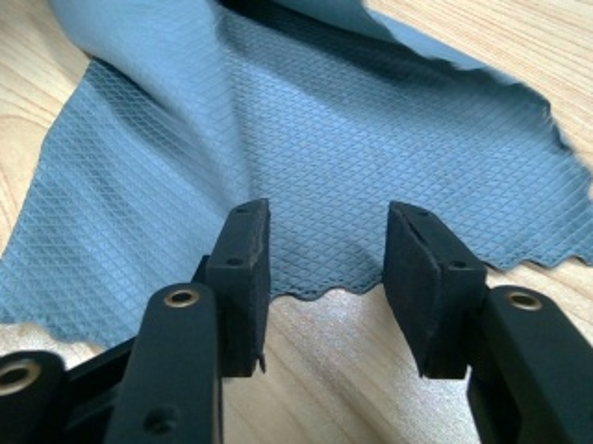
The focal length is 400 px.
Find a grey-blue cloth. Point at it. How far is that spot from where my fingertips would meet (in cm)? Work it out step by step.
Where the fingertips would meet: pixel (327, 252), depth: about 11.2 cm
Grey-blue cloth: pixel (336, 117), depth: about 13.9 cm
Ahead = object depth - fingertip depth = 13.9 - 11.2 = 2.7 cm
Right of the fingertips: about 0.5 cm
Down from the fingertips: about -4.5 cm
Distance = sqrt(ahead^2 + right^2 + down^2) = sqrt(2.7^2 + 0.5^2 + (-4.5)^2) = 5.3 cm
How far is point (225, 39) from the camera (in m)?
0.153
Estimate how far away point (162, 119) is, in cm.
13.0
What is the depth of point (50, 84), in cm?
14.9
